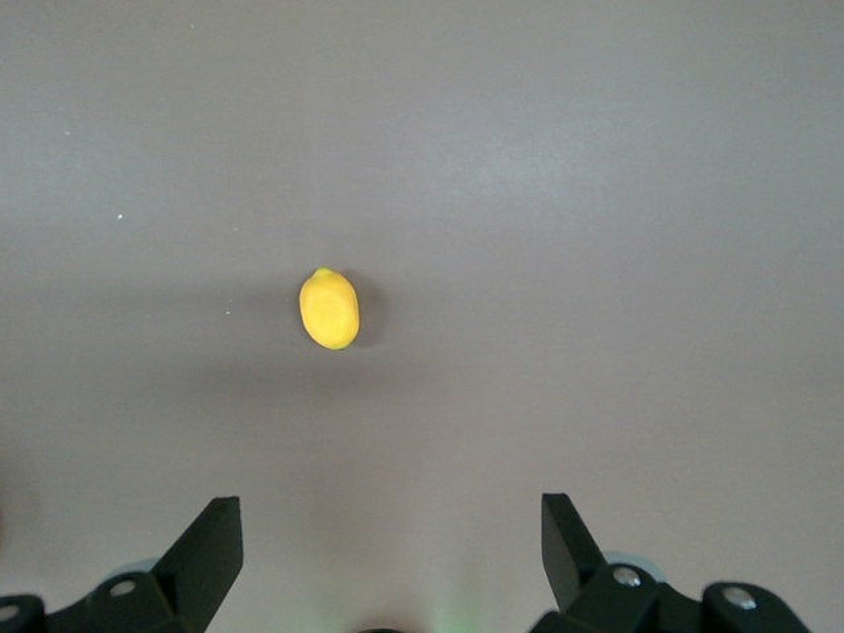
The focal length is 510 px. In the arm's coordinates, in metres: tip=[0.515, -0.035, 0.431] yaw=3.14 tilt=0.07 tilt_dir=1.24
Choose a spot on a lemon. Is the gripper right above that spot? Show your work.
Lemon: at (326, 297)
Where the gripper would land: (420, 302)
Offset right in the picture: about -0.098 m
Offset up in the picture: about 0.015 m
Picture right, in the arm's axes = (cos(yaw), sin(yaw)) = (cos(3.14), sin(3.14)) = (-1.000, 0.002)
Picture up, in the arm's axes = (-sin(yaw), cos(yaw)) = (-0.002, -1.000)
Move = offset right * picture right + offset up * picture up = -0.098 * (-1.000, 0.002) + 0.015 * (-0.002, -1.000) = (0.098, -0.015) m
Target = tip + move = (0.515, -0.035) + (0.098, -0.015) = (0.613, -0.050) m
Length of the move = sqrt(0.098^2 + (-0.015)^2) = 0.099 m
Lined up (within 0.02 m)? 0.099 >= 0.02, so no
